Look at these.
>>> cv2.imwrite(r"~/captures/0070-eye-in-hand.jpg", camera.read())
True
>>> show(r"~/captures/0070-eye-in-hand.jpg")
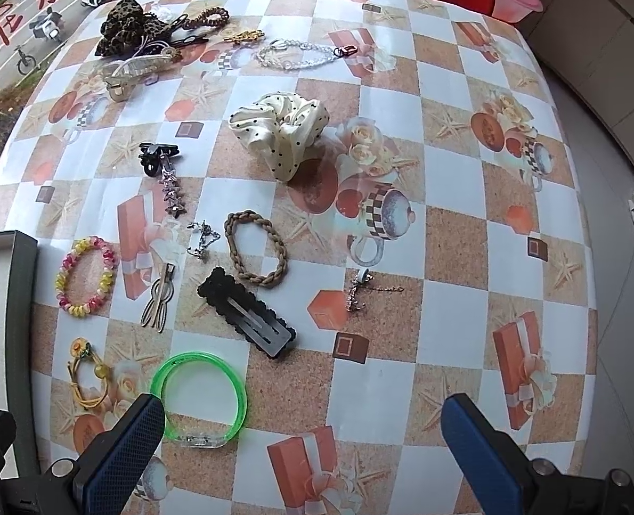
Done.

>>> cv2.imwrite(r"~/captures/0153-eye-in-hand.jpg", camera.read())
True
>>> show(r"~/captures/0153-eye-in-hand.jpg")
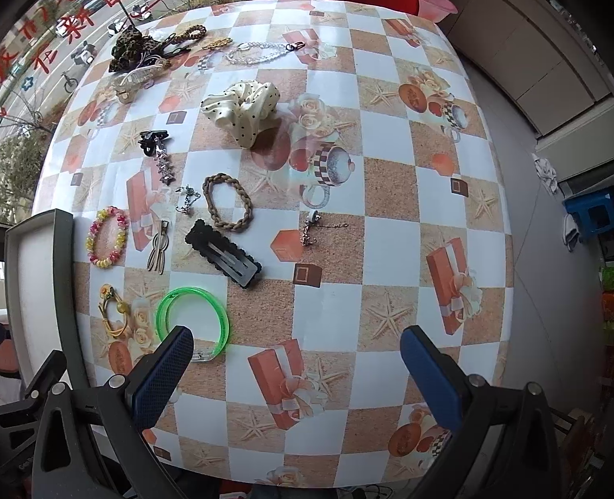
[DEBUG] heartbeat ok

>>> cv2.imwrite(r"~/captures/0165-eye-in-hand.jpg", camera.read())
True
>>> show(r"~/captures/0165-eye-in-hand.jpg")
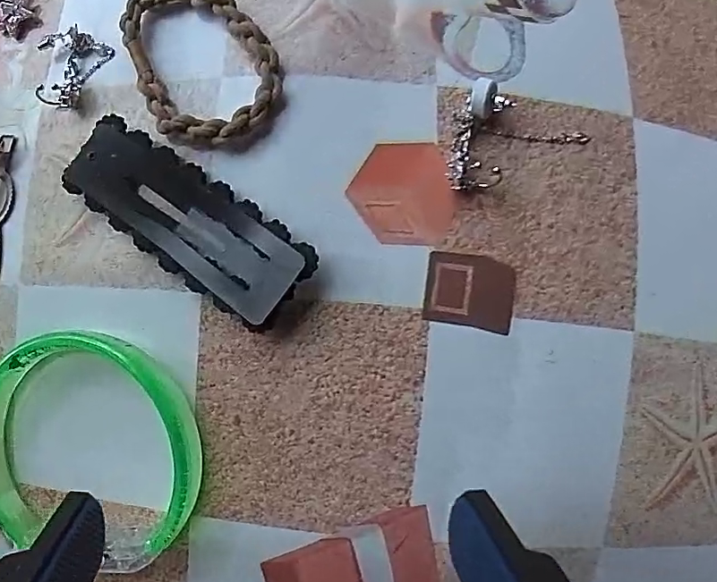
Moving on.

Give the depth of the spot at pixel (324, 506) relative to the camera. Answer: approx. 149mm
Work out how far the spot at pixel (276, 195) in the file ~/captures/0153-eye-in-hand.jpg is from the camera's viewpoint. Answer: approx. 237mm
